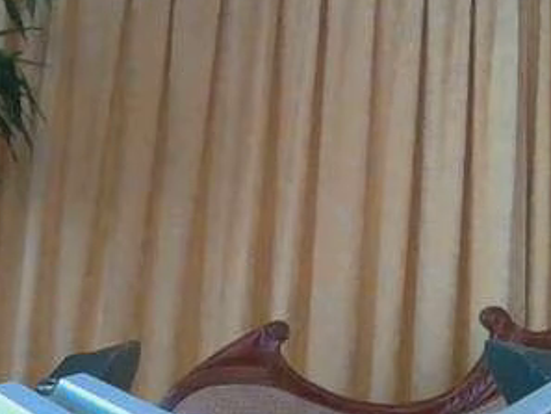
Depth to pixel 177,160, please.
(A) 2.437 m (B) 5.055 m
A
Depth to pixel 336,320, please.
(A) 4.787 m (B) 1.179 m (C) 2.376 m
C
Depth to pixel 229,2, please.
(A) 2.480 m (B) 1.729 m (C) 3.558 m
A
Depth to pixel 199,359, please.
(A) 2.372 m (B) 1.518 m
A
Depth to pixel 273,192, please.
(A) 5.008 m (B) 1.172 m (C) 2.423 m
C
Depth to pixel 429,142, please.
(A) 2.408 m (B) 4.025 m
A
